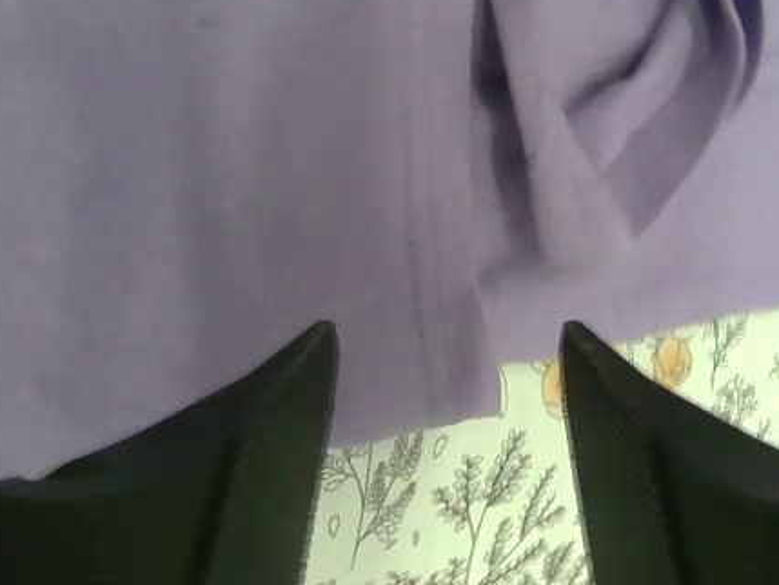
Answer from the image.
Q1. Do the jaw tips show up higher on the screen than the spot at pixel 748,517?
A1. Yes.

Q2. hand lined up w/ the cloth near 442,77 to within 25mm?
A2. Yes.

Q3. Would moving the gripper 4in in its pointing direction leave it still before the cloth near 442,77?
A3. No.

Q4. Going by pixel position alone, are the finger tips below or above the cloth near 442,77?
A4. Below.

